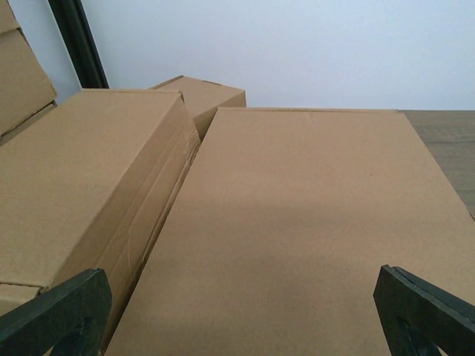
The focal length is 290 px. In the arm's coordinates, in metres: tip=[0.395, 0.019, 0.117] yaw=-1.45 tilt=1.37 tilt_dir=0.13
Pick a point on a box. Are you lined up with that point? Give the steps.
Box: pixel (297, 200)
Going straight down, the gripper lands at: (245, 345)
Offset right in the image ≈ 0.036 m
Offset up in the image ≈ 0.087 m
Image right, in the arm's axes = (cos(yaw), sin(yaw)) = (cos(-1.45), sin(-1.45)) = (0.121, -0.993)
Image up, in the arm's axes = (-sin(yaw), cos(yaw)) = (0.993, 0.121)
Move = offset right × image right + offset up × image up = 0.036 × (0.121, -0.993) + 0.087 × (0.993, 0.121) = (0.091, -0.025) m
New position = tip + move = (0.395, 0.019) + (0.091, -0.025) = (0.486, -0.006) m
Length of the move = √(0.091² + (-0.025)²) = 0.094 m
Lined up (within 0.02 m)? 0.094 ≥ 0.02, so no
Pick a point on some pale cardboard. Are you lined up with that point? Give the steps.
Pale cardboard: pixel (82, 174)
Going straight down, the gripper lands at: (245, 345)
Offset right in the image ≈ -0.083 m
Offset up in the image ≈ 0.068 m
Image right, in the arm's axes = (cos(yaw), sin(yaw)) = (cos(-1.45), sin(-1.45)) = (0.121, -0.993)
Image up, in the arm's axes = (-sin(yaw), cos(yaw)) = (0.993, 0.121)
Move = offset right × image right + offset up × image up = -0.083 × (0.121, -0.993) + 0.068 × (0.993, 0.121) = (0.057, 0.091) m
New position = tip + move = (0.395, 0.019) + (0.057, 0.091) = (0.452, 0.110) m
Length of the move = √(0.057² + 0.091²) = 0.107 m
Lined up (within 0.02 m)? 0.107 ≥ 0.02, so no
